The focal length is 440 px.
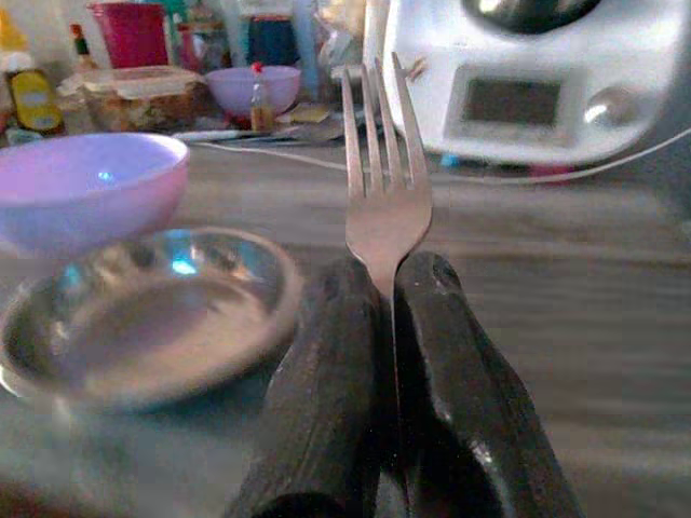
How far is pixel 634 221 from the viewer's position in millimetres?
339

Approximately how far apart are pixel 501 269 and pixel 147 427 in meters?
0.22

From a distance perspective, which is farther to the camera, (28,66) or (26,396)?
(28,66)

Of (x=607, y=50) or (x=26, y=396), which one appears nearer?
(x=26, y=396)

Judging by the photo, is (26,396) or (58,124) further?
(58,124)

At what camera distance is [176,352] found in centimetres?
21.0

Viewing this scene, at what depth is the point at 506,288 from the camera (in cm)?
26.4

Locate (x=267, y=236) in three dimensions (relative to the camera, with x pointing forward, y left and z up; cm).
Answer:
(32.9, 5.6, 1.0)

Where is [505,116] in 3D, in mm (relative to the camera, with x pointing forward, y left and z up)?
(424, -161, 131)

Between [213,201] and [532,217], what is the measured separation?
27.6 cm

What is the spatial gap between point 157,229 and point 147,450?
16.4 cm

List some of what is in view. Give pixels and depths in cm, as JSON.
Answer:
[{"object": "shallow dish", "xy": [145, 317], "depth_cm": 23.0}, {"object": "fork", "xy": [384, 206], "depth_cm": 11.6}]

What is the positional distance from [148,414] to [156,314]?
0.201ft

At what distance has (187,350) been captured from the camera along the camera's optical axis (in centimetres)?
21.1

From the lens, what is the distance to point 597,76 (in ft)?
1.32

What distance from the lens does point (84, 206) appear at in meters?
0.25

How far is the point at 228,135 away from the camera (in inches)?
21.98

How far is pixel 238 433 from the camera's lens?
17.6cm
